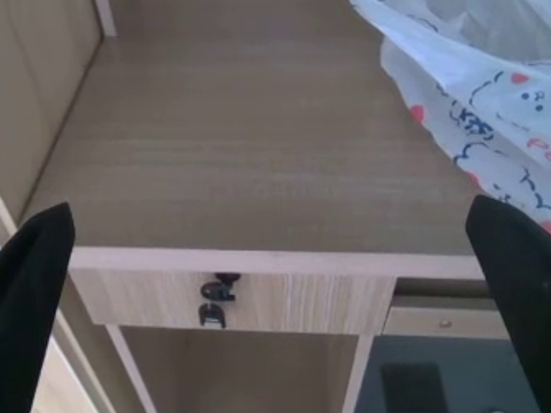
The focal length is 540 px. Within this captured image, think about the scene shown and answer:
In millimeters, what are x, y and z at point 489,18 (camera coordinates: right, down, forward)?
(201, -177, 543)

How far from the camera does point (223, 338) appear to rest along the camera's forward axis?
942mm

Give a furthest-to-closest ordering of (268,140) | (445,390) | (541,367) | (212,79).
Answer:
(445,390), (212,79), (268,140), (541,367)

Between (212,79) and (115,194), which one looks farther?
(212,79)

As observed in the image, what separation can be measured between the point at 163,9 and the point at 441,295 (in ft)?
1.478

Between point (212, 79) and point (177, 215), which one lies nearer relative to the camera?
point (177, 215)

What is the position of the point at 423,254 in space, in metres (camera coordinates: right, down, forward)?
(0.110, 0.037, 0.413)

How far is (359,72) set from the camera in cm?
56.3

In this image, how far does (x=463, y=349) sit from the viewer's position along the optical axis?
3.479 feet

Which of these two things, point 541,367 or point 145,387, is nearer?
point 541,367

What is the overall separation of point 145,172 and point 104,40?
0.222m

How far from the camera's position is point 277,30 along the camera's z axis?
614 mm

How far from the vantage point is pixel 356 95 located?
0.539 metres

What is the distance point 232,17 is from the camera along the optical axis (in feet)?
2.080

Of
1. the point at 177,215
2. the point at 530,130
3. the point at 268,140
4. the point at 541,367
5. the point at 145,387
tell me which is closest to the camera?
the point at 541,367

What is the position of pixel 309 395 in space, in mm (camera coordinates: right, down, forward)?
(56, 317, 883)

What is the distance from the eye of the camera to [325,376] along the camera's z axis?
0.902m

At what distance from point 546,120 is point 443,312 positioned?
0.630ft

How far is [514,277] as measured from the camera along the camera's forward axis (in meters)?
0.117

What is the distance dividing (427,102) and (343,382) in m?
0.374

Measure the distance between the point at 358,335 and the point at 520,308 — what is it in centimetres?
47.2

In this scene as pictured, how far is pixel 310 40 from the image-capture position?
0.602 m

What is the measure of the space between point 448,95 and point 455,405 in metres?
0.722
